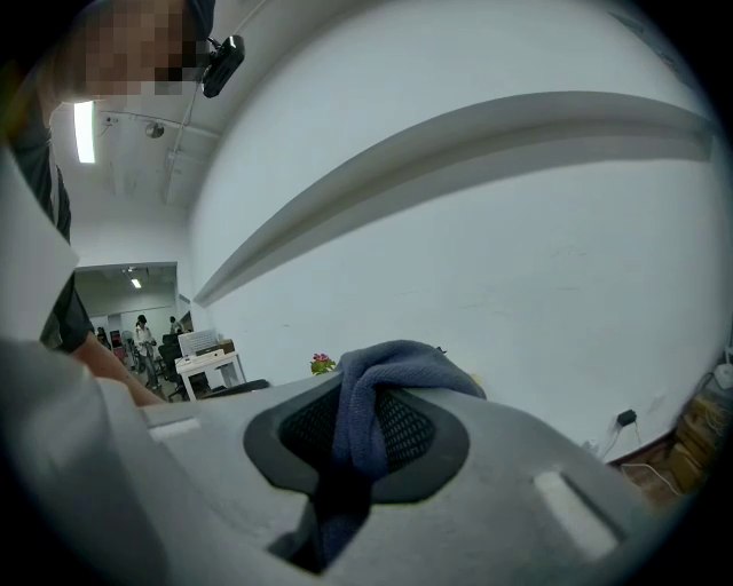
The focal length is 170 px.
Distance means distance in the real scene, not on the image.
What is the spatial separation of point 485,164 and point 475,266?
319 millimetres

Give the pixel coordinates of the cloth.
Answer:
(395, 366)

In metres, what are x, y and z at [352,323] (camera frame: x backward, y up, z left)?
(-0.696, -0.138, 0.056)

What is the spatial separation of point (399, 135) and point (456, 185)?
0.739ft

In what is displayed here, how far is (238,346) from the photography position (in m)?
1.407

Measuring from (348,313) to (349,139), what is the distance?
24.59 inches

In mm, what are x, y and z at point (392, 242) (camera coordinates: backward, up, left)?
(-575, 164, -91)

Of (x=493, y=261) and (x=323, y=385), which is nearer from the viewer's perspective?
(x=323, y=385)

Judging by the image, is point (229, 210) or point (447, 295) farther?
point (229, 210)

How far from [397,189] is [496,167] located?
32.4cm

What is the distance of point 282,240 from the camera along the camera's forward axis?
0.875 metres

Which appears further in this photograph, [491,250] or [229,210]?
[229,210]

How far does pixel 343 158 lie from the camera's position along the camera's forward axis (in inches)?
17.90

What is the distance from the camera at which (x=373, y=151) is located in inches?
16.86

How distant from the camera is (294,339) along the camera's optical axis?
0.910 meters

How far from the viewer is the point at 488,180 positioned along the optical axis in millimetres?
395

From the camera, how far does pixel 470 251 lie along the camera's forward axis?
455 millimetres

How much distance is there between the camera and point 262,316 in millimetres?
1073
